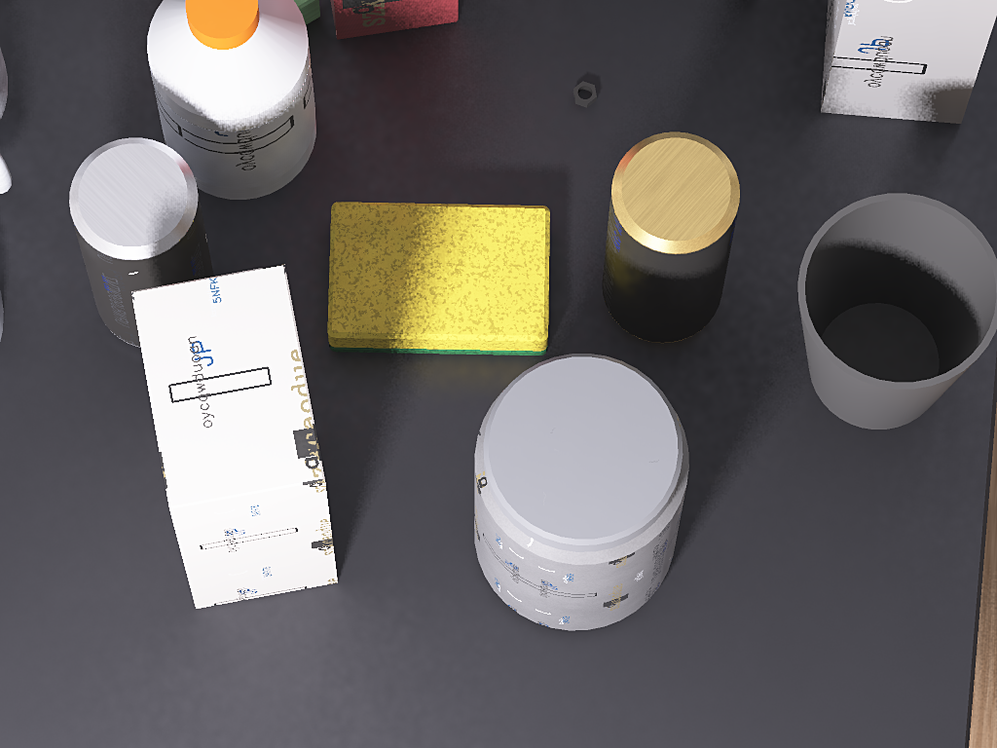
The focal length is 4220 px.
The range from the camera to the cup near x=895, y=307 is 1.86 meters.
A straight line from the box near x=237, y=435 to the cup near x=895, y=307 would be 0.34 meters long.
The range from the camera to the can near x=136, y=226 is 1.73 meters.
The camera's distance to point x=311, y=658 comes out to 1.82 meters.
The direct distance between the can near x=136, y=226 and point x=867, y=597 works out to 0.36 meters.
